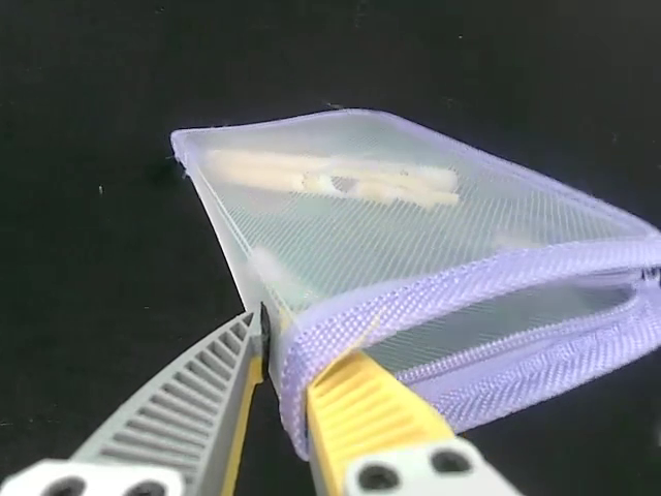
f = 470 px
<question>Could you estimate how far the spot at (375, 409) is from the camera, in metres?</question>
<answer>About 0.090 m.</answer>
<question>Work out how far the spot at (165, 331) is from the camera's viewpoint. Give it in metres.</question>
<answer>Maybe 0.268 m.</answer>
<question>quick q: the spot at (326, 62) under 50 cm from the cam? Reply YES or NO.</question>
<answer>YES</answer>
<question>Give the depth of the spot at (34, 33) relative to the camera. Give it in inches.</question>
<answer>Around 10.0 in.</answer>
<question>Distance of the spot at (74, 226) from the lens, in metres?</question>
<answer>That's 0.258 m.</answer>
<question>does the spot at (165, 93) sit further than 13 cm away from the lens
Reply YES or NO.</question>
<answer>YES</answer>
